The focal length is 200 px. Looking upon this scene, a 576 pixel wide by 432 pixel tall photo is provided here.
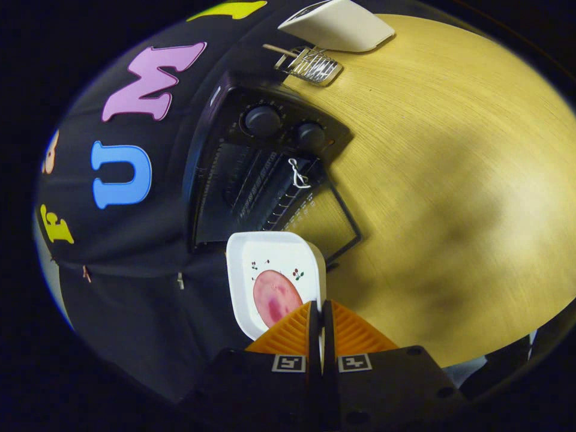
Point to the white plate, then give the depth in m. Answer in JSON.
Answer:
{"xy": [245, 277], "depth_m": 0.245}

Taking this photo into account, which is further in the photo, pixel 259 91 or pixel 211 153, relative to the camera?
pixel 211 153

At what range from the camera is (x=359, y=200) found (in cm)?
26.4

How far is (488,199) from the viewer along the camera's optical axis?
0.118m

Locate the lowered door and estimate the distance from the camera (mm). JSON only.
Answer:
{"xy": [328, 222], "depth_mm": 307}

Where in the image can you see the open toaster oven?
(252, 180)

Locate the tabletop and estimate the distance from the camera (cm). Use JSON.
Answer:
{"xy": [462, 198], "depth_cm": 14.6}

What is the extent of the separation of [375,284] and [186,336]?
2.828 feet

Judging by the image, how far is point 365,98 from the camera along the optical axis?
0.240m

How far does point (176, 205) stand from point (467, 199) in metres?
0.959

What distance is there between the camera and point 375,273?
245mm

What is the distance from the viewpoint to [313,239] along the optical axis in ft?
1.100

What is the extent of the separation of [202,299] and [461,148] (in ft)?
3.373

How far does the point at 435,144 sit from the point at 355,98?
16.8 centimetres

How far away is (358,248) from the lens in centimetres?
26.8

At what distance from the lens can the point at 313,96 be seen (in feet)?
1.115

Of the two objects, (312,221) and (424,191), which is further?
(312,221)

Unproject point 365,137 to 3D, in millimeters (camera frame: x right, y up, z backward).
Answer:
(106, 133, -249)

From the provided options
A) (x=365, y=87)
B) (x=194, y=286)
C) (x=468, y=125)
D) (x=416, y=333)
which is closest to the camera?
(x=468, y=125)

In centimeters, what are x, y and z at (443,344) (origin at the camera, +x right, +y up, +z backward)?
(19.8, -20.1, -14.4)

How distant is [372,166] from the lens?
0.244m
